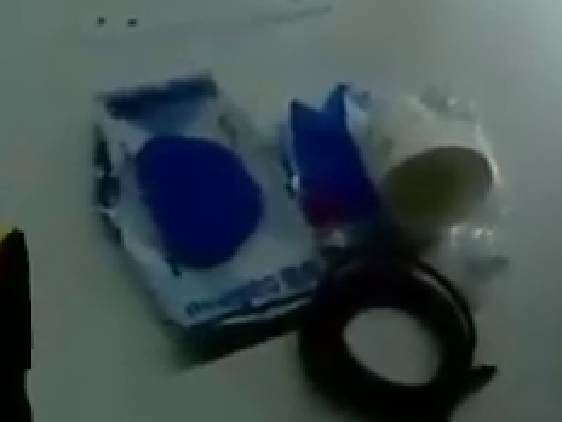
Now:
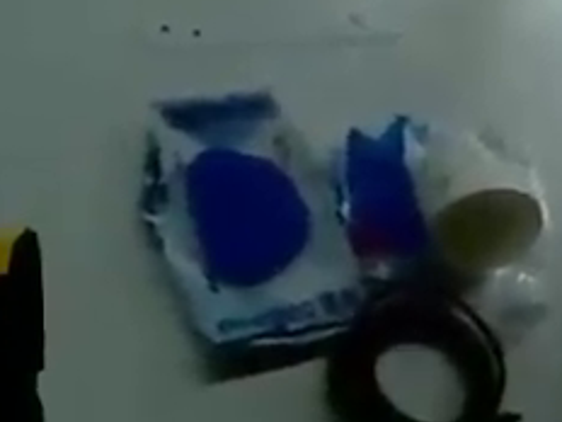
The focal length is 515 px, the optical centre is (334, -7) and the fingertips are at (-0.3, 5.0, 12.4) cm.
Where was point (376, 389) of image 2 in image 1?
[348, 355]
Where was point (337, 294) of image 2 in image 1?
[298, 267]
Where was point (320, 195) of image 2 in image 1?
[269, 170]
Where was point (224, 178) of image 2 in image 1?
[173, 163]
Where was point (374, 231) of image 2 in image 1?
[325, 201]
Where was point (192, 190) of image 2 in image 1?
[143, 179]
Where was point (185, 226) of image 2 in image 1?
[140, 215]
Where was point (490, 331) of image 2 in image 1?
[455, 289]
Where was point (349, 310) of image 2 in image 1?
[312, 281]
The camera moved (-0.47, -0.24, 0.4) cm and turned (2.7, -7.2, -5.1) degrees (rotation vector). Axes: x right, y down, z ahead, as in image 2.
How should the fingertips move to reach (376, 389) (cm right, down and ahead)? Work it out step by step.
In image 1: (348, 355)
Lens distortion: too large to triangulate
Depth by eye ≈ 22.4 cm
Right of the camera ≈ 2.3 cm
Down from the camera ≈ 22.0 cm
Offset = (right, down, depth) - fingertips = (2.3, 22.0, 22.4) - (-0.3, 5.0, 12.4) = (2.6, 17.0, 10.0) cm
Would closing now pinch that exact spot? no
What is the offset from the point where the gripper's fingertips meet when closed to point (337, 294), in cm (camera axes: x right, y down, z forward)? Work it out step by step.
In image 1: (298, 267)
Lens distortion: too large to triangulate
Depth by eye ≈ 28.1 cm
Right of the camera ≈ 0.2 cm
Down from the camera ≈ 18.7 cm
Offset = (right, down, depth) - fingertips = (0.2, 18.7, 28.1) - (-0.3, 5.0, 12.4) = (0.5, 13.7, 15.7) cm
Would closing now pinch that exact spot? no
